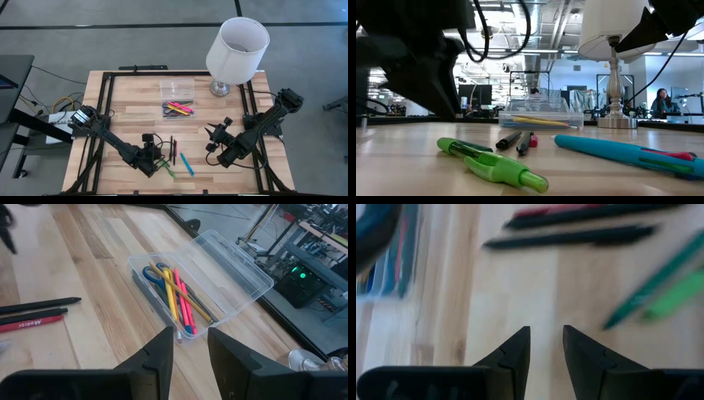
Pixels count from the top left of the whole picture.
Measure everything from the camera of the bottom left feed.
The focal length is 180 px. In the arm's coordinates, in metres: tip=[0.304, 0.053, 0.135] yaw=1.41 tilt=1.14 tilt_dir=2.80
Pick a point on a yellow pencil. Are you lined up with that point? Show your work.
Yellow pencil: at (170, 293)
Where the gripper would land, going straight down: (135, 399)
Offset right in the picture ≈ 0.037 m
Offset up in the picture ≈ 0.191 m
Picture right, in the arm's axes = (cos(yaw), sin(yaw)) = (cos(1.41), sin(1.41)) = (0.160, 0.987)
Picture up, in the arm's axes = (-sin(yaw), cos(yaw)) = (-0.987, 0.160)
Move = offset right * picture right + offset up * picture up = 0.037 * (0.160, 0.987) + 0.191 * (-0.987, 0.160) = (-0.183, 0.067) m
Goal = tip + move = (0.304, 0.053) + (-0.183, 0.067) = (0.121, 0.120) m
Length of the move = sqrt((-0.183)^2 + 0.067^2) = 0.195 m
Lined up (within 0.02 m)? 0.195 >= 0.02, so no
